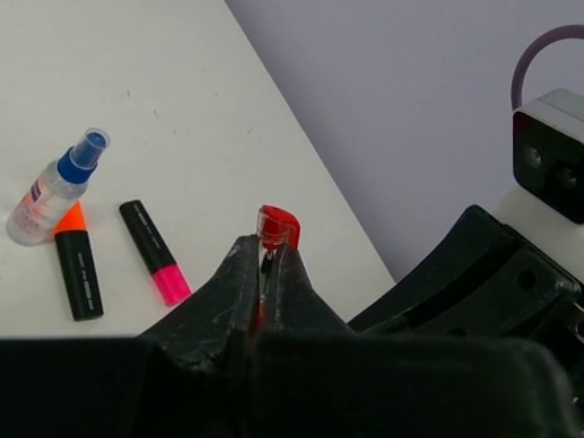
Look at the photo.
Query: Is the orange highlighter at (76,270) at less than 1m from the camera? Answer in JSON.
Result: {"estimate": true}
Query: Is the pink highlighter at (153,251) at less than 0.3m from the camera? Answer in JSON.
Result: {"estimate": false}
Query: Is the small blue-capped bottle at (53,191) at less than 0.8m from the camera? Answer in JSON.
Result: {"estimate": true}
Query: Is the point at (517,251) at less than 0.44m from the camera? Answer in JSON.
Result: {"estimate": true}
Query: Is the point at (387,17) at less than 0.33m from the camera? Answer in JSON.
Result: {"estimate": false}
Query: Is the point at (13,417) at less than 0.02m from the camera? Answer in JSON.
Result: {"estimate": false}
